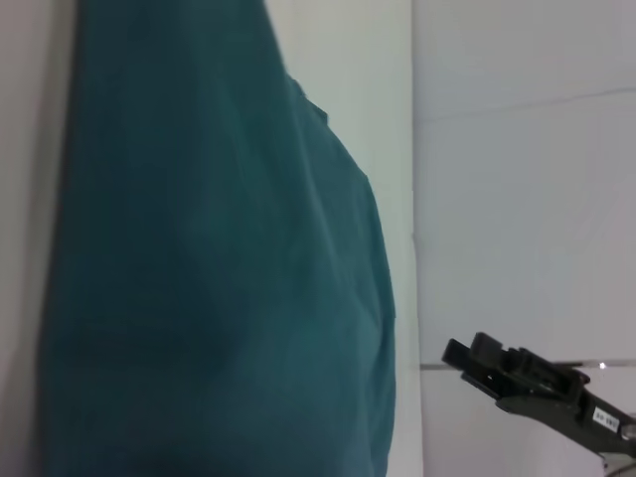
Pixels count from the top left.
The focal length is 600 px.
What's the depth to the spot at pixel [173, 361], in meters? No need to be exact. From the lens, the spot at pixel [173, 361] is about 0.16 meters away.
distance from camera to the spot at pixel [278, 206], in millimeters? The camera sees the spot at pixel [278, 206] at a depth of 187 millimeters.
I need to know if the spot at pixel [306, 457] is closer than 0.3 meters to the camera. Yes
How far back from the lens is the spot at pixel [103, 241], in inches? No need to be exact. The spot at pixel [103, 241] appears at a camera distance of 7 inches.
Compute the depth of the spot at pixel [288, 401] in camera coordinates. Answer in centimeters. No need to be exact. From the viewpoint of this photo, the spot at pixel [288, 401] is 18 centimeters away.
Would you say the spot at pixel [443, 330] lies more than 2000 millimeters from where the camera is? No
